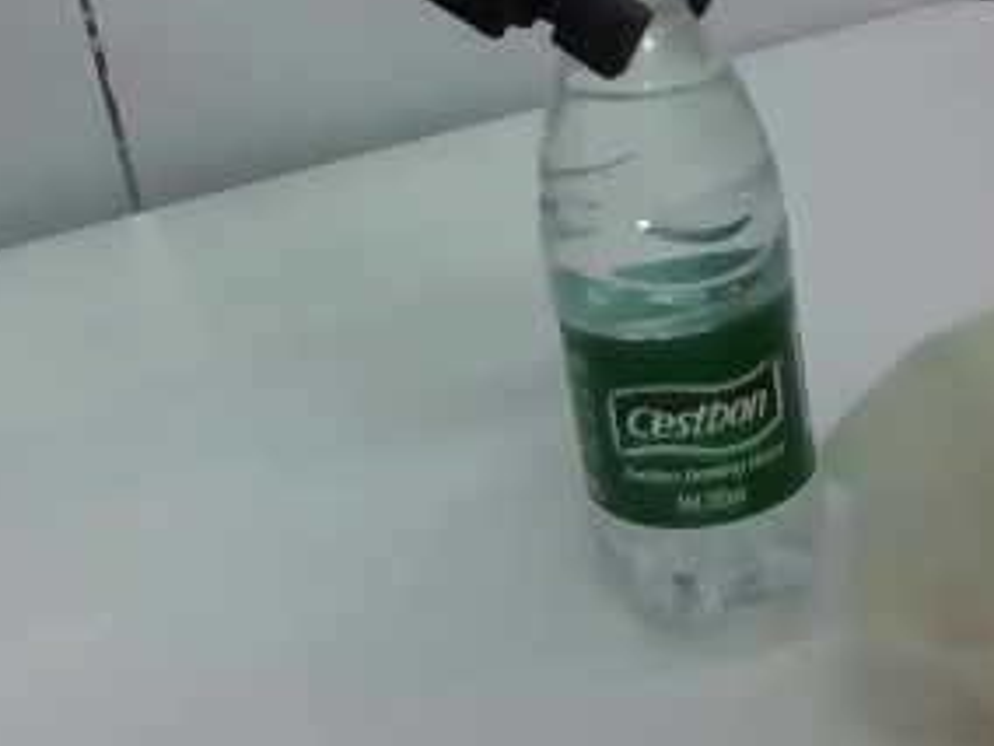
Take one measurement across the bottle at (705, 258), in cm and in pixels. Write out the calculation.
True span ≈ 5.8 cm
Opposite edges: (551, 278), (790, 248)
Span in the image = √((790 - 551)² + (278 - 248)²) = 241 px
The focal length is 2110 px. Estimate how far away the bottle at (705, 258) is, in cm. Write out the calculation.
Depth = focal length × true span / span in the image = 2110 × 5.8 / 241 = 50.8 cm
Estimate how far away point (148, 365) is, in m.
0.78
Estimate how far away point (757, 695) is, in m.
0.53
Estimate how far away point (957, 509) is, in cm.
53.1
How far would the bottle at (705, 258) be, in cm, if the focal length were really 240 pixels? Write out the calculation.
Depth = focal length × true span / span in the image = 240 × 5.8 / 241 = 5.8 cm
